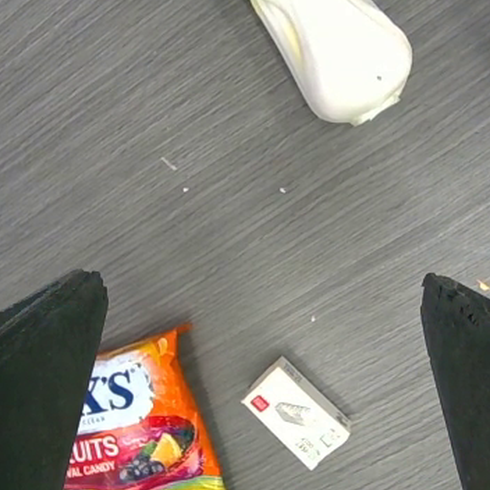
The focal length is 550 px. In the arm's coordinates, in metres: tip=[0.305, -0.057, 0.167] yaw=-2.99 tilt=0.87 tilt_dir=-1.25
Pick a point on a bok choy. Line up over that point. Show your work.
Bok choy: at (348, 56)
Spot straight below the gripper: (319, 245)
Offset right in the picture ≈ 0.018 m
Offset up in the picture ≈ 0.086 m
Picture right, in the arm's axes = (cos(yaw), sin(yaw)) = (cos(-2.99), sin(-2.99)) = (-0.989, -0.151)
Picture up, in the arm's axes = (-sin(yaw), cos(yaw)) = (0.151, -0.989)
Move = offset right * picture right + offset up * picture up = 0.018 * (-0.989, -0.151) + 0.086 * (0.151, -0.989) = (-0.005, -0.088) m
New position = tip + move = (0.305, -0.057) + (-0.005, -0.088) = (0.300, -0.145) m
Length of the move = sqrt((-0.005)^2 + (-0.088)^2) = 0.088 m
Lined up already (within 0.02 m)? 0.088 >= 0.02, so no
